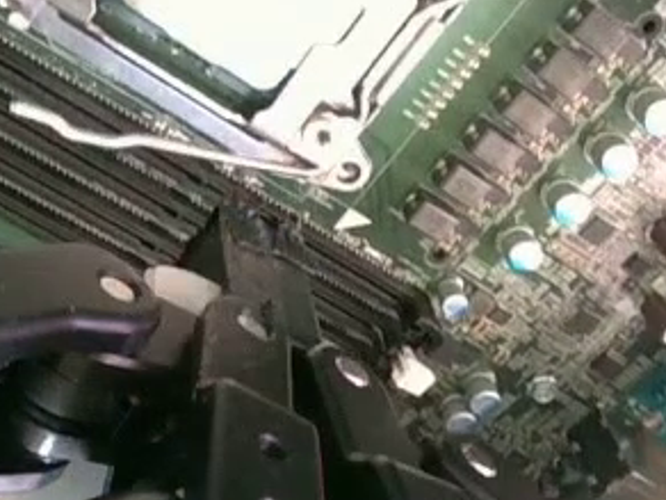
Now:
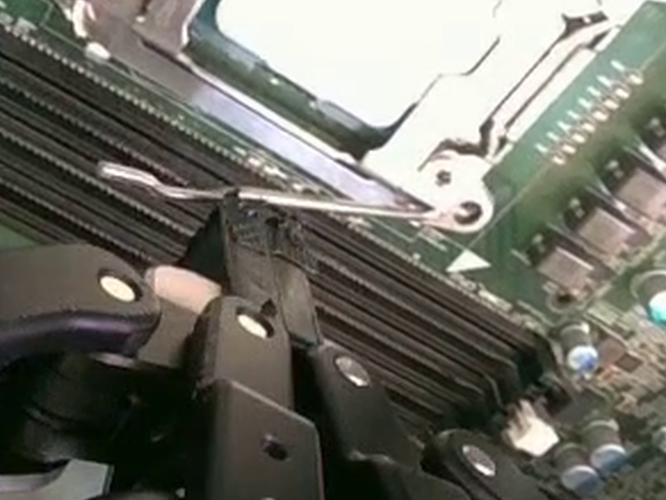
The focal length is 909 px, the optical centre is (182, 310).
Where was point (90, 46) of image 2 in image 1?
[12, 17]
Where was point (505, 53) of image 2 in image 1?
[368, 25]
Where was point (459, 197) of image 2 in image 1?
[339, 157]
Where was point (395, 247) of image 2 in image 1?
[287, 206]
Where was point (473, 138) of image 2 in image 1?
[347, 101]
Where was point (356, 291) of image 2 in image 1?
hidden
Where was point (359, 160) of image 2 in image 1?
[249, 121]
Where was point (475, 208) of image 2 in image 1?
[355, 169]
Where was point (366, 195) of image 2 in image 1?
[257, 155]
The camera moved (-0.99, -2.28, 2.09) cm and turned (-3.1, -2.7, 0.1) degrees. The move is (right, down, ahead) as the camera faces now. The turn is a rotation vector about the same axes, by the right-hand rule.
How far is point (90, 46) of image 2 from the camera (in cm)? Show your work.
Same point in image 1: (12, 17)
Lens distortion: small
Corrected for the turn = (12, 17) rotated by (3.1, 2.7, -0.1) degrees = (53, -36)
Disparity in y = -36 - 46 = -82 px
Pixels from centre = -36 - 310 = -346 px
Depth = (focal length * move down - pixels from centre * move ahead) / disparity = (909 * (-2.28) - (-346) * 2.09) / (-82) = (-2072.52 - (-723.14)) / (-82) = -1349.38 / (-82) = 16.5 cm
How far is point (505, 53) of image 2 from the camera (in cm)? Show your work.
Same point in image 1: (368, 25)
Lens distortion: small
Corrected for the turn = (368, 25) rotated by (3.1, 2.7, -0.1) degrees = (417, -34)
Disparity in x = 417 - 505 = -88 px
Pixels from centre = 417 - 182 = 235 px
Depth = (focal length * move right - pixels from centre * move ahead) / disparity = (909 * (-0.99) - 235 * 2.09) / (-88) = (-899.91 - 491.15) / (-88) = -1391.06 / (-88) = 15.8 cm
